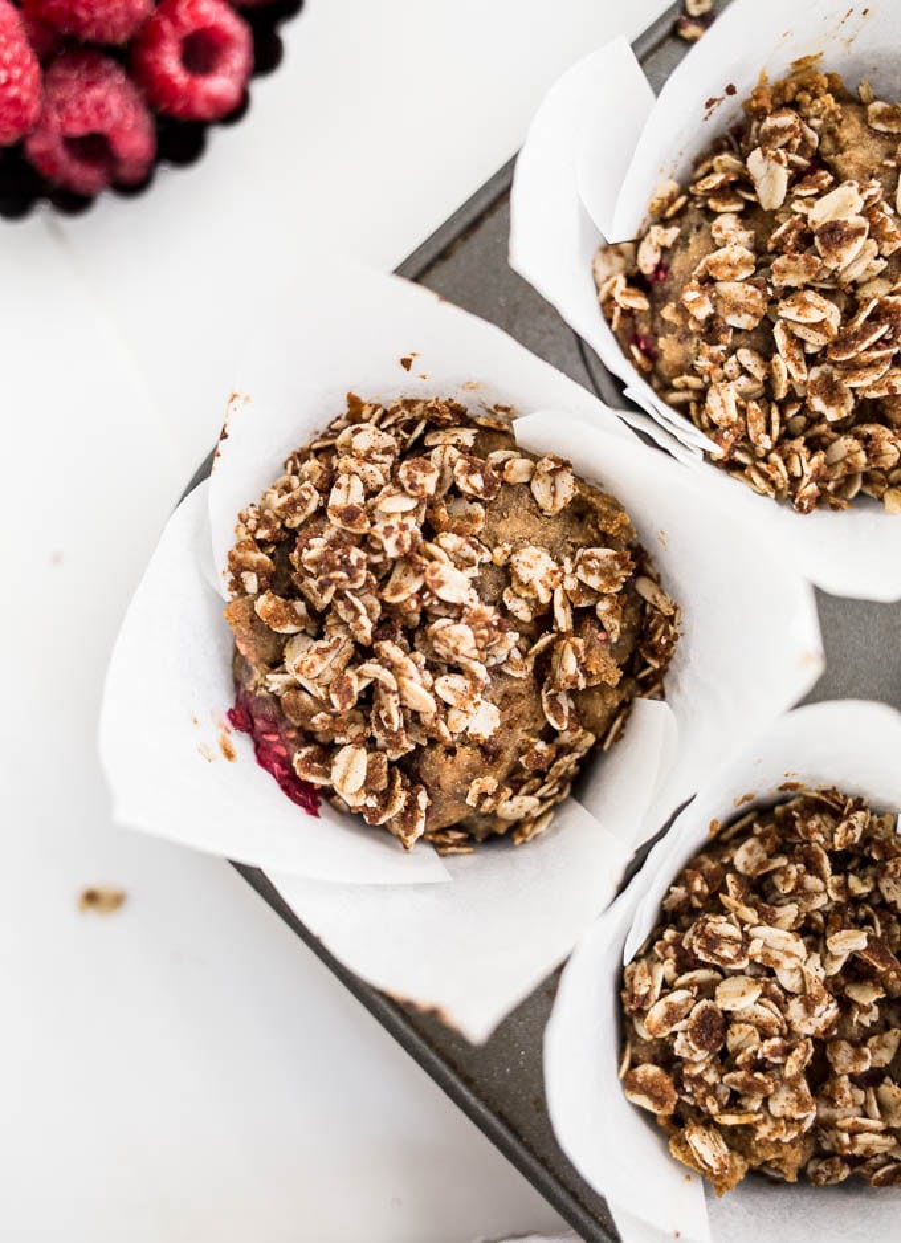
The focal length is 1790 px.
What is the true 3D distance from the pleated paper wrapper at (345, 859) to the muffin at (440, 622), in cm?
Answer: 3.7 cm
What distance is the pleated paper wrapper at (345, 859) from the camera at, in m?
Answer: 0.259 m
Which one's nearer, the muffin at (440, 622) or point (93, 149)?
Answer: the muffin at (440, 622)
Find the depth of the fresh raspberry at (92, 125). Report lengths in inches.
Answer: 11.6 in
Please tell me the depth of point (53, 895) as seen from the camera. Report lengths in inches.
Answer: 12.8 in
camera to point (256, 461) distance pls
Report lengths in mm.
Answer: 267 mm
